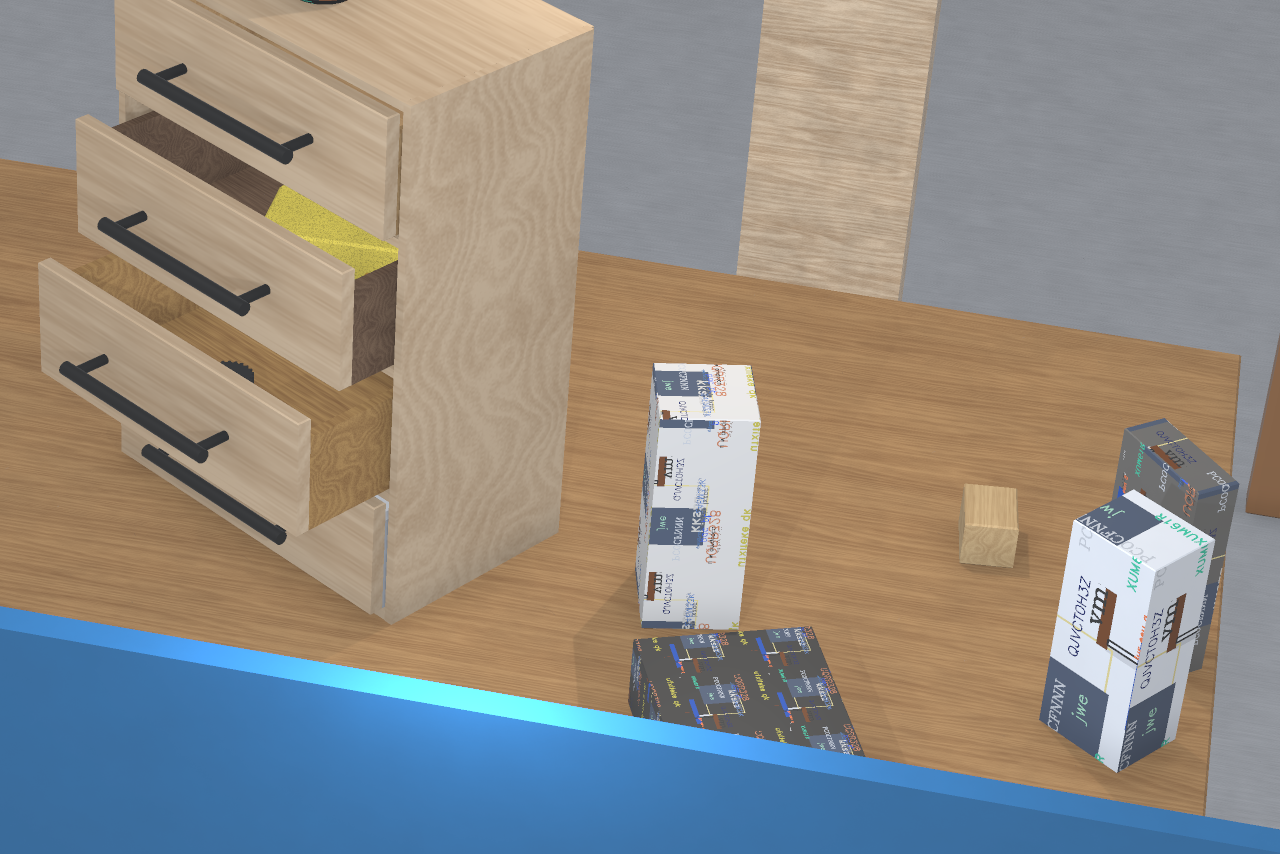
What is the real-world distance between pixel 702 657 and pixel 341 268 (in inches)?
15.17

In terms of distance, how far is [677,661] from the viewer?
2.459 metres

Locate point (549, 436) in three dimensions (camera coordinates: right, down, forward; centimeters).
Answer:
(-6.9, 0.7, 261.6)

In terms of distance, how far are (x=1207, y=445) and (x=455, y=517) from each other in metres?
0.675

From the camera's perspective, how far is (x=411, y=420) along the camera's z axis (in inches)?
97.50

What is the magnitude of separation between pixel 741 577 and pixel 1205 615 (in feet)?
1.142

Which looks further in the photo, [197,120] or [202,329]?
[202,329]

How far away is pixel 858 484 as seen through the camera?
108.93 inches

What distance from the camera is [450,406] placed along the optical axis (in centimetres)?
250.5

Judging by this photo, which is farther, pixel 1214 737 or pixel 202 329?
pixel 1214 737

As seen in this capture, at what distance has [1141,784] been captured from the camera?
2.473m

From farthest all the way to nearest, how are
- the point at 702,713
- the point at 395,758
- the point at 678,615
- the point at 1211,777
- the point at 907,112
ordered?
the point at 907,112, the point at 1211,777, the point at 678,615, the point at 702,713, the point at 395,758

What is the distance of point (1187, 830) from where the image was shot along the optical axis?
1.885 metres

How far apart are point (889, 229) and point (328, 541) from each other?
1.982 m

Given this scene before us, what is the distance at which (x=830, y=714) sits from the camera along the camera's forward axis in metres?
2.420

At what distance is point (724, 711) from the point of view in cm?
241.5

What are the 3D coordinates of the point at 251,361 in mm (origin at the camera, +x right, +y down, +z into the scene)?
(-299, -50, 2637)
